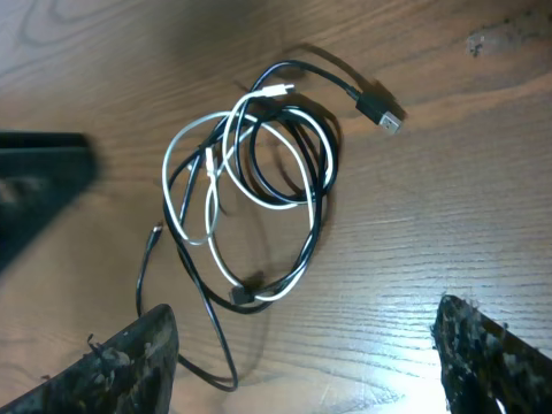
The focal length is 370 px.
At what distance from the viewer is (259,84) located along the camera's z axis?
30.3 cm

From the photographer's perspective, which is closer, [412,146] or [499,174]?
[499,174]

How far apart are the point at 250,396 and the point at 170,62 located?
324 mm

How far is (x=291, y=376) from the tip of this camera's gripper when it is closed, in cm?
24.6

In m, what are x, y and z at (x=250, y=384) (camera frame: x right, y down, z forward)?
(-0.023, 0.163, 0.343)

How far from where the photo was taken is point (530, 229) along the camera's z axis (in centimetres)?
20.7

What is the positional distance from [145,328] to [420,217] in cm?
20.0

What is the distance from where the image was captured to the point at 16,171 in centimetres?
16.4

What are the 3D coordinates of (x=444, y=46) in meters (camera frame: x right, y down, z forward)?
(0.105, -0.100, 0.225)

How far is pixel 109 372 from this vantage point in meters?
0.076

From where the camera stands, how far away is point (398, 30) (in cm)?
24.1

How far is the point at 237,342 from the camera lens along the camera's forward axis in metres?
0.348

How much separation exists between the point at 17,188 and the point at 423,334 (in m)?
0.246

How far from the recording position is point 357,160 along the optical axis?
265mm

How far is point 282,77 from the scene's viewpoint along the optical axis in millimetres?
295

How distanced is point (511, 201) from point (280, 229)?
168 mm

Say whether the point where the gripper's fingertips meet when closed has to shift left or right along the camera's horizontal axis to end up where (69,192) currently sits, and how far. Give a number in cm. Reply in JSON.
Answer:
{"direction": "left", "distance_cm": 10.2}

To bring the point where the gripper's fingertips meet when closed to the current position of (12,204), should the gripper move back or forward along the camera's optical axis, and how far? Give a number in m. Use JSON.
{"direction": "forward", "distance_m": 0.072}

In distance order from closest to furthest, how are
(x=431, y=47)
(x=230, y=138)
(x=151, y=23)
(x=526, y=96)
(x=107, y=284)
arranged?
(x=526, y=96), (x=431, y=47), (x=230, y=138), (x=151, y=23), (x=107, y=284)

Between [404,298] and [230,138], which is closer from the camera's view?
[404,298]

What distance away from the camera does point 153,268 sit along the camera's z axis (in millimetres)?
409

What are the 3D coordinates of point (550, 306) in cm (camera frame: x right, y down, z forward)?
(15.8, 5.7, 20.5)

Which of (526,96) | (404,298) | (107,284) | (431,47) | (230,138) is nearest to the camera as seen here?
(526,96)

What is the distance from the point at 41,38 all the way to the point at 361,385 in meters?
0.560

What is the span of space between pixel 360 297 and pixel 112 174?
31.6 centimetres

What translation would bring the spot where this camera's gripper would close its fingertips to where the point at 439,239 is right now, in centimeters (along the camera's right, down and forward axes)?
(10.2, -1.3, 14.2)

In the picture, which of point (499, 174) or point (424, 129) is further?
point (424, 129)
